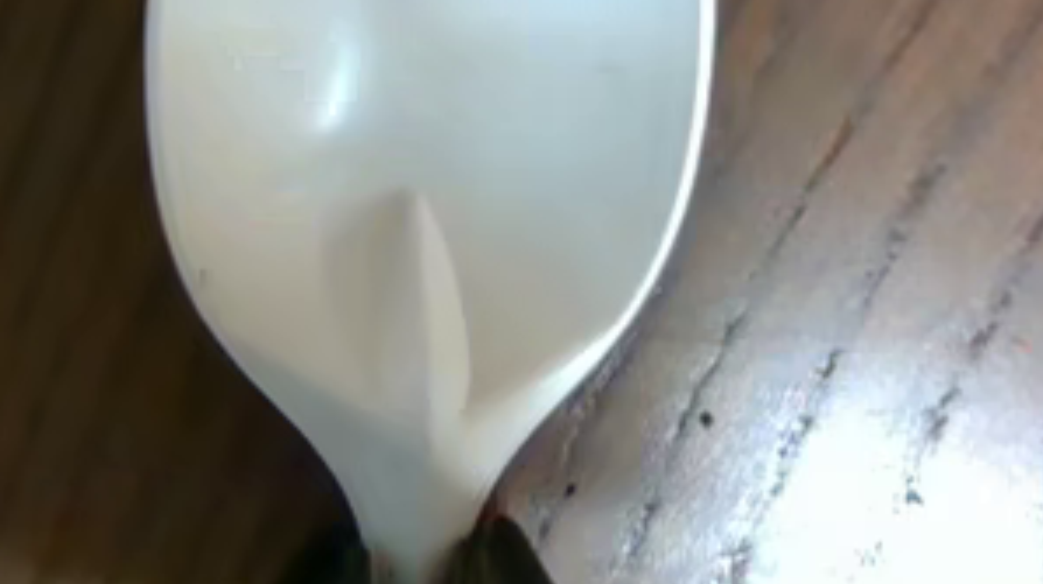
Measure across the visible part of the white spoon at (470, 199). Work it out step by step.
True span ≈ 3.8 cm
Edges: (159, 199), (684, 199)
Span in the image = 684 − 159 = 525 px
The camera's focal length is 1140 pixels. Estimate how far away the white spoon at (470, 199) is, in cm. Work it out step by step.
Depth = focal length × true span ÷ span in the image = 1140 × 3.8 ÷ 525 = 8.3 cm
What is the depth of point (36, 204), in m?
0.089
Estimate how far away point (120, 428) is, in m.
0.093
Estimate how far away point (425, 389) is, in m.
0.085
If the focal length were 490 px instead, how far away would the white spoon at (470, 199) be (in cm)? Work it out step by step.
Depth = focal length × true span ÷ span in the image = 490 × 3.8 ÷ 525 = 3.5 cm
